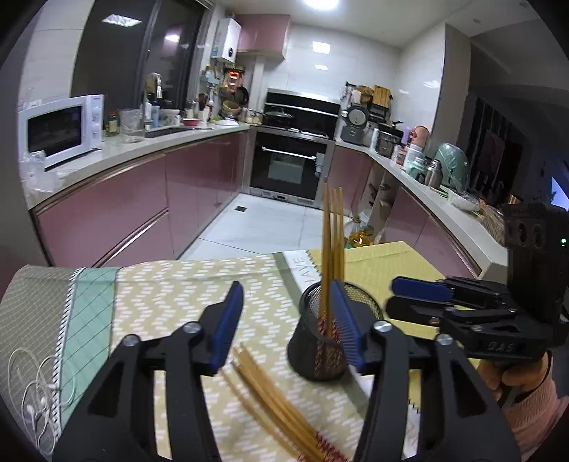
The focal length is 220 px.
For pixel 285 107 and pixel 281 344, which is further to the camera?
pixel 285 107

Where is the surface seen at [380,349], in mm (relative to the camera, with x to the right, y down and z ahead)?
(35, 45, 68)

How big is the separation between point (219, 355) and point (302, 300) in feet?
0.467

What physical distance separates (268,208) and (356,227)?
0.989m

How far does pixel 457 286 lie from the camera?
5.77 inches

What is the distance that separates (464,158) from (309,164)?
4.992ft

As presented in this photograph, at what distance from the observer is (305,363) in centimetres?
20.6

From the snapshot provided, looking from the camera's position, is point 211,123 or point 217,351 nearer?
point 217,351

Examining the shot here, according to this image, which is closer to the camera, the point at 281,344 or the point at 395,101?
the point at 281,344

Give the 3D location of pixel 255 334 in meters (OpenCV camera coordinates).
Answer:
(-0.040, 0.137, 0.260)

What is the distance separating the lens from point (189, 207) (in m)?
1.339

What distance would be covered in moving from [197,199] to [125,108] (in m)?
0.929

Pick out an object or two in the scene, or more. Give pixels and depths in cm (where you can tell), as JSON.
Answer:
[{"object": "microwave", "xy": [60, 130]}, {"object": "oven", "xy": [288, 164], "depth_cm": 227.0}, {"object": "black mesh holder", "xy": [322, 350]}, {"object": "patterned tablecloth", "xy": [171, 295], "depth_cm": 27.4}]

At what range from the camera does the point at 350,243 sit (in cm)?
158.1

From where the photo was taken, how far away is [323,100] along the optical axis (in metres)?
2.253

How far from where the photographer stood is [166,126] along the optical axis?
1448 mm

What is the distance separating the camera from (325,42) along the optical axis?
6.387 feet

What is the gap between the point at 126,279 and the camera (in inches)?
10.36
